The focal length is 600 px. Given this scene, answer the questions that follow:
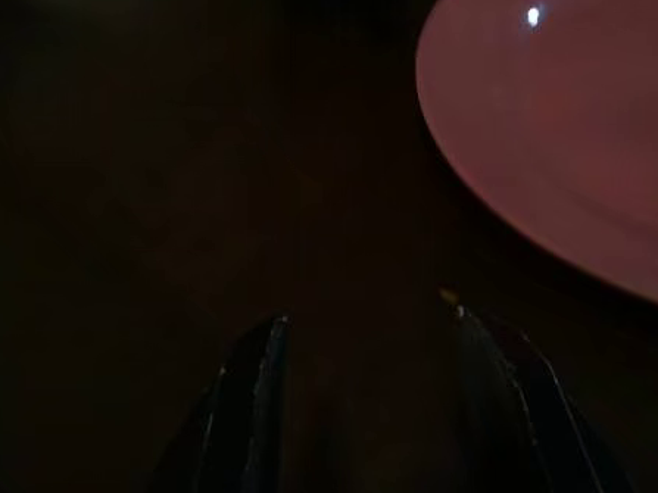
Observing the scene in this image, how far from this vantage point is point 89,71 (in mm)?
281

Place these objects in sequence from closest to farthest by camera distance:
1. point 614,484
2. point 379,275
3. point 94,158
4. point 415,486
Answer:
point 614,484 < point 415,486 < point 379,275 < point 94,158

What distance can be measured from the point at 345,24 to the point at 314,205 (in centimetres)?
10.2

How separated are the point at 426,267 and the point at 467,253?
1.3 cm

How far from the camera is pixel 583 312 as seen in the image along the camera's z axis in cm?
16.1

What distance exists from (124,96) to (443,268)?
166mm

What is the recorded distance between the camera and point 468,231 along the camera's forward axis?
18.5 centimetres

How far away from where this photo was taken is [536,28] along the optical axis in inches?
8.98

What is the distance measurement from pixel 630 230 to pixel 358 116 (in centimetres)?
10.4

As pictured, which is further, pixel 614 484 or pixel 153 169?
pixel 153 169

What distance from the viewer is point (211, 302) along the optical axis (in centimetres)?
18.6

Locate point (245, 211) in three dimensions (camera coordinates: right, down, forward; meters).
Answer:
(-0.029, -0.012, 0.208)

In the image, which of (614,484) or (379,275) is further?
(379,275)

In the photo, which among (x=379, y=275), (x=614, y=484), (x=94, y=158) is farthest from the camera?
(x=94, y=158)

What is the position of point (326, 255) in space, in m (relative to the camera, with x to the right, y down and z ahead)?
(-0.001, 0.003, 0.189)

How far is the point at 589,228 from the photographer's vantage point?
0.531 ft

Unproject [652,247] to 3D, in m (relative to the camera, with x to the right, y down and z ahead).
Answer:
(0.084, 0.000, 0.155)

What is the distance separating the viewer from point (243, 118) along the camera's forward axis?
239 mm

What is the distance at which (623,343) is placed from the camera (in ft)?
0.503

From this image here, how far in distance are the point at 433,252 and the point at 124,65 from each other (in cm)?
18.1

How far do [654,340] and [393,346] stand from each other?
0.217ft

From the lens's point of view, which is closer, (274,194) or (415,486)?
(415,486)

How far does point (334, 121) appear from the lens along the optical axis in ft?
0.744
